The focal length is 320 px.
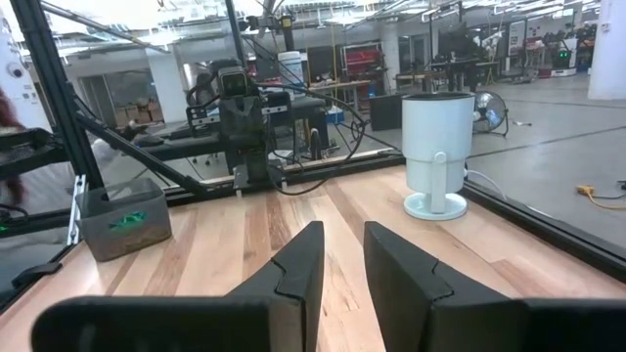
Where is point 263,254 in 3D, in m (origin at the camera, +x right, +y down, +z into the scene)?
(-0.078, 0.117, 0.480)

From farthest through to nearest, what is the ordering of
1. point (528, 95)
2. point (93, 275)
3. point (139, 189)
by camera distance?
point (528, 95) > point (139, 189) > point (93, 275)

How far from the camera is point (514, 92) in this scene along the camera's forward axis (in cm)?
459.9

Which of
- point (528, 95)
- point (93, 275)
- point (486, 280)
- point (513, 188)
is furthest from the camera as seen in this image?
point (528, 95)

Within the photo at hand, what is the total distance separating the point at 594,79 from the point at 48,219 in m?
5.857

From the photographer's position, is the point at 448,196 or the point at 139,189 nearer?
the point at 448,196

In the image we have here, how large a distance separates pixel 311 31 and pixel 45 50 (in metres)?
4.048

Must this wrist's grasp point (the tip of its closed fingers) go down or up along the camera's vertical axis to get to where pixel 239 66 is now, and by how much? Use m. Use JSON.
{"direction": "up", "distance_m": 0.225}

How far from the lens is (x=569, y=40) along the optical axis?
13.987 feet

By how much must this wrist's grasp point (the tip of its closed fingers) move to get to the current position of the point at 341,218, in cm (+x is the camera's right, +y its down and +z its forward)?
(3.7, 5.4, 45.2)

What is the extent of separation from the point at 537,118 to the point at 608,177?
1.742 m

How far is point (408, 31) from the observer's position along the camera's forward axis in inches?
165.62

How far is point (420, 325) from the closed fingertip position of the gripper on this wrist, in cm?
4.9

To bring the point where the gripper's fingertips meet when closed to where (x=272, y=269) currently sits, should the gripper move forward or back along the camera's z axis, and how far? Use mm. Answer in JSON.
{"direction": "back", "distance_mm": 40}

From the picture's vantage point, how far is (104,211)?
26.19 inches

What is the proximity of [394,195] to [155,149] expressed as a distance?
915 mm

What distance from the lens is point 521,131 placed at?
13.084ft

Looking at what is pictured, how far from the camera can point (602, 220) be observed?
6.983 feet

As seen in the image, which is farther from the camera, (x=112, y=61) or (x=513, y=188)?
(x=112, y=61)

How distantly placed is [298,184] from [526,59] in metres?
4.928

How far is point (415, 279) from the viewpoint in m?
0.066

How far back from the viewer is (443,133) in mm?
461

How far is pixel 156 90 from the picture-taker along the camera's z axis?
13.460ft

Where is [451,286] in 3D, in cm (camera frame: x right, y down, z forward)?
(2.7, 2.2, 6.3)

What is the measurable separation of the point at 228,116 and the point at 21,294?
0.405 m

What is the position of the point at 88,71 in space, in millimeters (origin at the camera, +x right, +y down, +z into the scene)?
(-2753, -1289, 3808)
